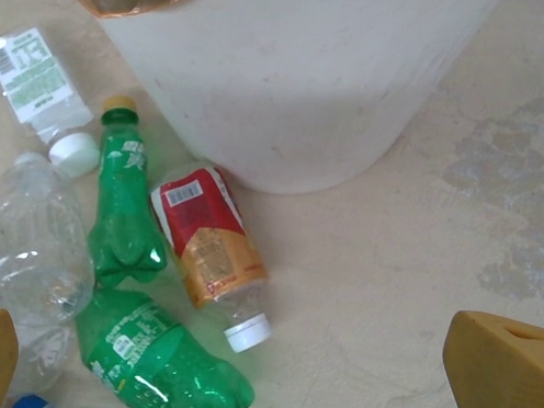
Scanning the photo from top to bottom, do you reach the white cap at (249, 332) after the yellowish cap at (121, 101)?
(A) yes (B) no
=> A
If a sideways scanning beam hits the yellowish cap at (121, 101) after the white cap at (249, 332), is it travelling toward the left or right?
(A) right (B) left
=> B
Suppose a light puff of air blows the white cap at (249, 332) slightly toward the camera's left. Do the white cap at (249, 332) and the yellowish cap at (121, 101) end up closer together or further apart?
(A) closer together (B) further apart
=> A
